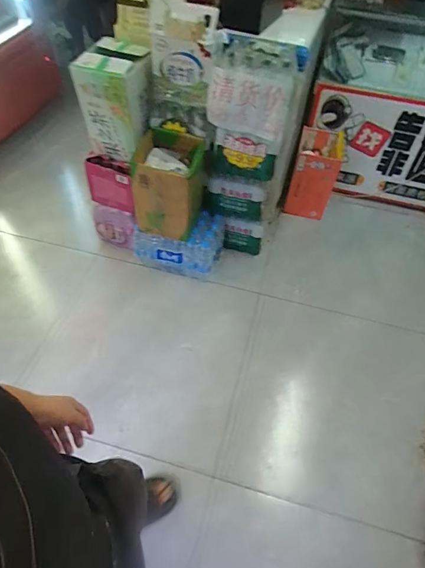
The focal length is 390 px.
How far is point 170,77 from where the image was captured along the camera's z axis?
4.481 ft

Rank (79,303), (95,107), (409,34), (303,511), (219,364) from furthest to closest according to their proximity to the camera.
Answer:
1. (409,34)
2. (79,303)
3. (219,364)
4. (95,107)
5. (303,511)

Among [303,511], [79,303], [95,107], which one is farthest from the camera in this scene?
[79,303]

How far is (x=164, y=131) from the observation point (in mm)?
1483

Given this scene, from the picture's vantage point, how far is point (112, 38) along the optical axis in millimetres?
1465

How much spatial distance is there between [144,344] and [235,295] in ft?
1.51

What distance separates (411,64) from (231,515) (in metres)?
2.46

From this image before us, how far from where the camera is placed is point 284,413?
1.44 metres

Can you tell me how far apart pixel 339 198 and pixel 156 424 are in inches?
64.79

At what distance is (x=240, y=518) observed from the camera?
1214 mm

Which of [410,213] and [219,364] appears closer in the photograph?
[219,364]

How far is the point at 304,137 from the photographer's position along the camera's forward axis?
213.4cm

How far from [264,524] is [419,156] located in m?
1.98

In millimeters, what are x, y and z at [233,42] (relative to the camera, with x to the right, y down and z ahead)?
(76, -876, 1411)

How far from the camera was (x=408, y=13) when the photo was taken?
211.2cm

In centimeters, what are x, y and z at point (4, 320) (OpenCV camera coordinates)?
(-93.1, 16.1, 174.2)

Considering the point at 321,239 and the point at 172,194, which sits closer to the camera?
the point at 172,194

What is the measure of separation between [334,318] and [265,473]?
0.76 meters

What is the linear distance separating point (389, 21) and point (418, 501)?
2301 mm

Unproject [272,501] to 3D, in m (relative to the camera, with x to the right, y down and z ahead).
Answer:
(0.190, 0.690, 1.238)

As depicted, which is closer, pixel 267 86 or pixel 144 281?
pixel 267 86

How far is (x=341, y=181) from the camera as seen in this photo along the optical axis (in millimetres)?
2272

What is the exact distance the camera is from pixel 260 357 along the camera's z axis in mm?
1608
